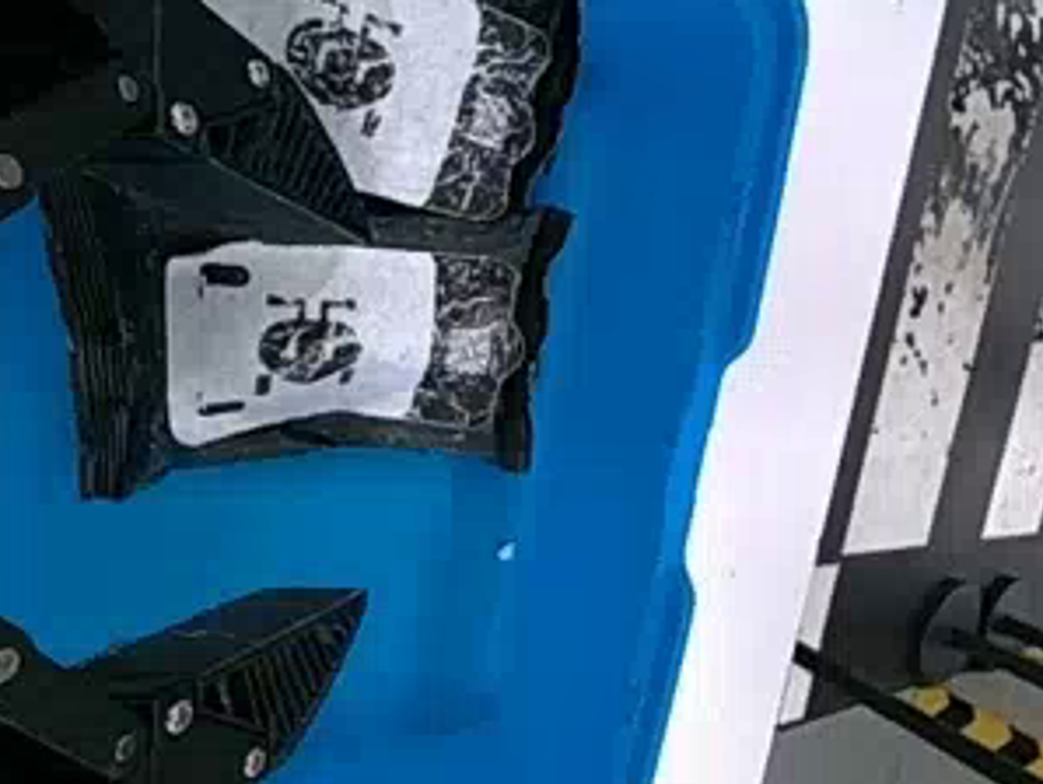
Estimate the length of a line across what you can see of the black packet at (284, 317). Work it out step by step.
True size ≈ 13.6 cm
Edges: (70, 332), (545, 299)
Apparent size = √((545 − 70)² + (332 − 299)²) = 476 px
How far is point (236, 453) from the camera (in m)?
0.227
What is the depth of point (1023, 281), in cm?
209.6
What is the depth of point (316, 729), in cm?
27.7
